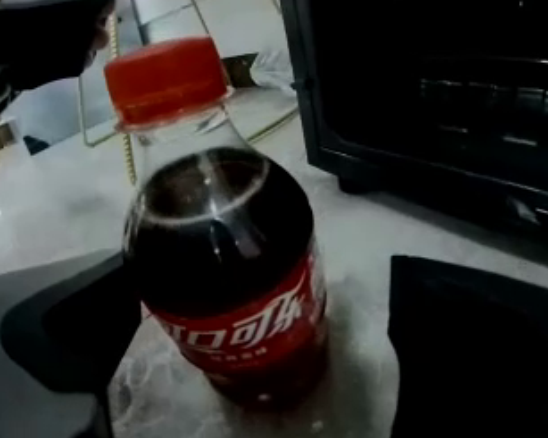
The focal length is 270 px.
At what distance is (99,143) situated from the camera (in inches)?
22.33

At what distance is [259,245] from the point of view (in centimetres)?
9.6

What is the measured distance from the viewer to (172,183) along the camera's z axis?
0.315 ft

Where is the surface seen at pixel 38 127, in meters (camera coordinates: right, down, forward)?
(-0.733, -0.228, 0.638)

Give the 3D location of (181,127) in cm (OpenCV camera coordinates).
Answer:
(-3.3, -3.1, 8.9)

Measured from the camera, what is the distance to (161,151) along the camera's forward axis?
0.305 feet

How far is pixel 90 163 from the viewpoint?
47.2 centimetres

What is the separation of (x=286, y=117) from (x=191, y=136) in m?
0.383

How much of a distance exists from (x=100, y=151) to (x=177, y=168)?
0.558m

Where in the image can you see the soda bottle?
(232, 286)

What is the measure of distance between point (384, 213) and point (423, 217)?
1.24 inches

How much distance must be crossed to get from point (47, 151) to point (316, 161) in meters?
0.807

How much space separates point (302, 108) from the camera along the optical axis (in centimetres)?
21.7

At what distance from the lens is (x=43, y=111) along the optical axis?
0.629 meters

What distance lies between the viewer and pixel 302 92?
0.670 ft

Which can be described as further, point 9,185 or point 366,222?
point 9,185

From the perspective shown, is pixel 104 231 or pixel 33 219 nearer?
pixel 104 231

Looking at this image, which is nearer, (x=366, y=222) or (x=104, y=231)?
(x=366, y=222)
